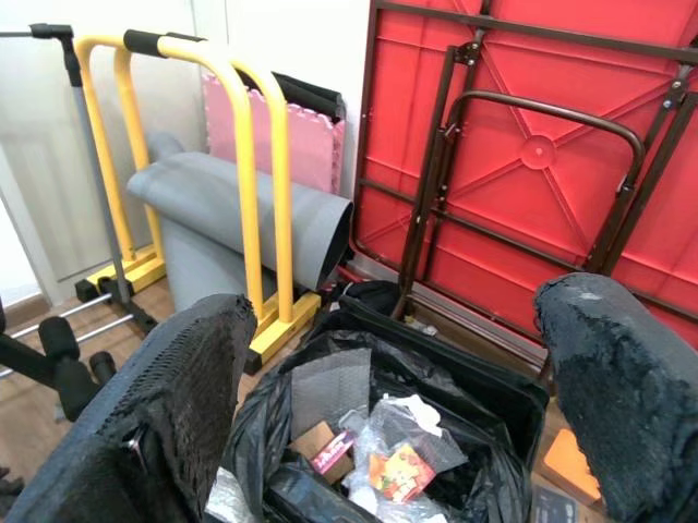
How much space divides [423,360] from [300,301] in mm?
527

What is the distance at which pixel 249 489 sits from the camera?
71.6 cm

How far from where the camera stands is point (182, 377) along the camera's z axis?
6.8 centimetres

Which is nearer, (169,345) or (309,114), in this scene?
(169,345)

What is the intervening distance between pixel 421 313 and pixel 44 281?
1094mm

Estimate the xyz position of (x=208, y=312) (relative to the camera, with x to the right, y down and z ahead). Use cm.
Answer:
(-2.7, 1.1, 8.6)

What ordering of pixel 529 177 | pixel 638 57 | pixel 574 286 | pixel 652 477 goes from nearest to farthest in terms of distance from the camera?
pixel 652 477
pixel 574 286
pixel 638 57
pixel 529 177

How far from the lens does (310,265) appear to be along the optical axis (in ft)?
3.819

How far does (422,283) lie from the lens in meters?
1.182

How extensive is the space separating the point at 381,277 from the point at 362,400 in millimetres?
539

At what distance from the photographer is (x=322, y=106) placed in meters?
1.208

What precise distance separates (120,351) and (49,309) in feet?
1.028

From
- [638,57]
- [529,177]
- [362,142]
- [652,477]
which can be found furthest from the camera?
[362,142]

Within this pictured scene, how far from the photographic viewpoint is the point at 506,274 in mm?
1029

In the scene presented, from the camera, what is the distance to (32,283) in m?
1.260

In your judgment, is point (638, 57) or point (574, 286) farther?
point (638, 57)

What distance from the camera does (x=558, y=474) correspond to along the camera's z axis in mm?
963

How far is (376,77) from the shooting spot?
3.428 ft

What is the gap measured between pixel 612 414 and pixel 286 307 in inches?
46.31

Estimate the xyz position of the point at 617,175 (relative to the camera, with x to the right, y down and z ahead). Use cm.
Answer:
(48.9, -14.8, 80.5)

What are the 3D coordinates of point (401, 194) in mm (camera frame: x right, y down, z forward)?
(133, -159, 1125)

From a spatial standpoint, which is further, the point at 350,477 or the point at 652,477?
the point at 350,477

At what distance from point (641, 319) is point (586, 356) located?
0.037ft
